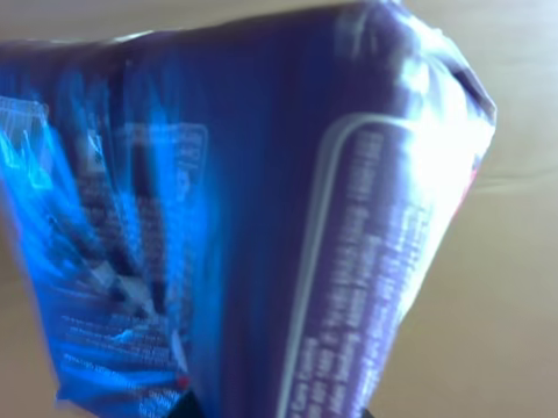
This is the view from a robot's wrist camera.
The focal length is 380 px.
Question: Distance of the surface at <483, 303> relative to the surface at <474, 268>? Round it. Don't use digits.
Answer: Four centimetres.

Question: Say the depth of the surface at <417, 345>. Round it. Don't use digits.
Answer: Thirty-one centimetres.

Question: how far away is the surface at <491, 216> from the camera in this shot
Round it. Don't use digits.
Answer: Twenty-seven centimetres.

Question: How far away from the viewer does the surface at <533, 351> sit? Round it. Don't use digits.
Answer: Thirty-five centimetres.

